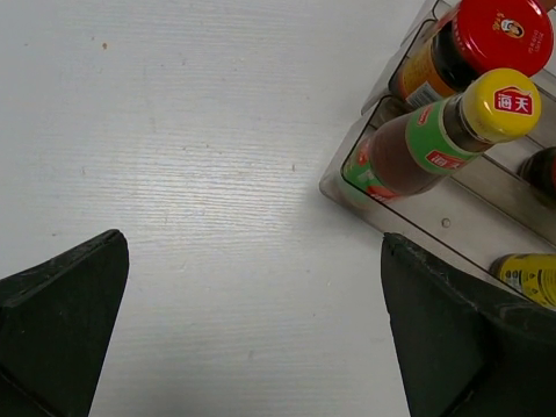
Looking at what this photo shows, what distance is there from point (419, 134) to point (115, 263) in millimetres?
176

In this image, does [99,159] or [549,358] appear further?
[99,159]

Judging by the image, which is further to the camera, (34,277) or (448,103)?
(448,103)

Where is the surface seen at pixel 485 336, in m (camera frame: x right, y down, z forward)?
(0.035, 0.021, 0.077)

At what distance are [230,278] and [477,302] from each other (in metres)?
0.281

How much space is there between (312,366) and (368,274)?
8.5 cm

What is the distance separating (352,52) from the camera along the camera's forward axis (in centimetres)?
40.6

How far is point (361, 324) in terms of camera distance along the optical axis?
371mm

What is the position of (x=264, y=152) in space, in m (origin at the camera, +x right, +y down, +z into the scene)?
(-0.012, -0.046, 0.376)

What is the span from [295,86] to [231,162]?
0.088m

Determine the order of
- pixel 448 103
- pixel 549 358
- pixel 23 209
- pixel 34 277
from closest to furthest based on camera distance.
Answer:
pixel 549 358 < pixel 34 277 < pixel 448 103 < pixel 23 209

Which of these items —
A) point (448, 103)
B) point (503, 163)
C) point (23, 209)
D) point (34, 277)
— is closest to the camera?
point (34, 277)

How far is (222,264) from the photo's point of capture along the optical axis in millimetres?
356

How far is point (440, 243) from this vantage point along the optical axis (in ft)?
1.295

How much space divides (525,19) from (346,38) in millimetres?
161

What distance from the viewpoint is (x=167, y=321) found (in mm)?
342

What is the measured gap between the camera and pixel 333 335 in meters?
0.366

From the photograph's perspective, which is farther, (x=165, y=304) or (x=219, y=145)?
(x=219, y=145)

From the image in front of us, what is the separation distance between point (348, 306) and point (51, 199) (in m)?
0.245

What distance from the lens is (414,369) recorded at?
0.115 m

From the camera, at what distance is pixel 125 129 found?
0.356 metres

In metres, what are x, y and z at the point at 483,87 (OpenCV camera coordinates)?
(0.092, -0.054, 0.202)

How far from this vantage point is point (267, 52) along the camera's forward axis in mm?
390
